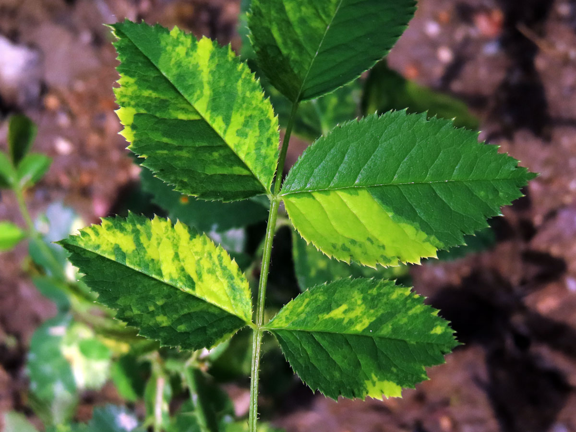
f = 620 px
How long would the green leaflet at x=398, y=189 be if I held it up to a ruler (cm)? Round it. 4
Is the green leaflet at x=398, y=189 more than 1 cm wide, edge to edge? yes
